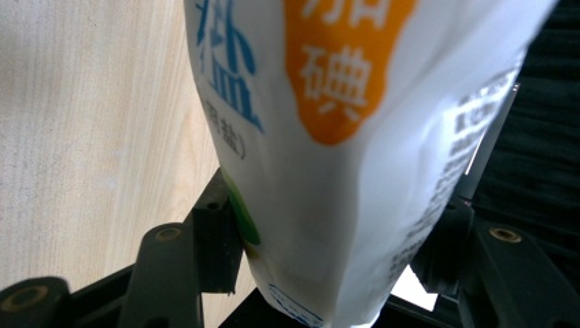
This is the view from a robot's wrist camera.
Is the surface at (195, 260) farther from the camera than the surface at (178, 202), or is it the other way around?
=> surface at (178, 202)
Estimate the distance from the camera to the surface at (173, 120). Use cm.
=> 21.2
is the surface at (115, 67) closer than 40 cm to the camera
=> Yes.
